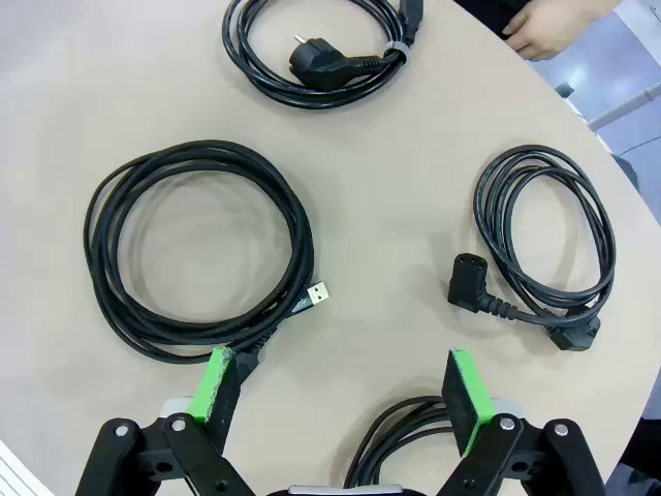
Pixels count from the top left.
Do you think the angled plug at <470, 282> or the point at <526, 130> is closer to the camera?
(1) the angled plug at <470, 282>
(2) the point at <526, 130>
(1)
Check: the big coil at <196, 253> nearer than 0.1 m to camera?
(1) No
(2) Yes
(1)
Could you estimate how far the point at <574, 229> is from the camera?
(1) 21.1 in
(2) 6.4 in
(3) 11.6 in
(3)
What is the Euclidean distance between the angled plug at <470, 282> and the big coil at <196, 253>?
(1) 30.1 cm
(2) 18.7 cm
(2)
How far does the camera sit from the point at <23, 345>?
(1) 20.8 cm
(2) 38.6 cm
(1)
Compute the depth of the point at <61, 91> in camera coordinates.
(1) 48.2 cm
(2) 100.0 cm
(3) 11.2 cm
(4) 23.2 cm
(4)
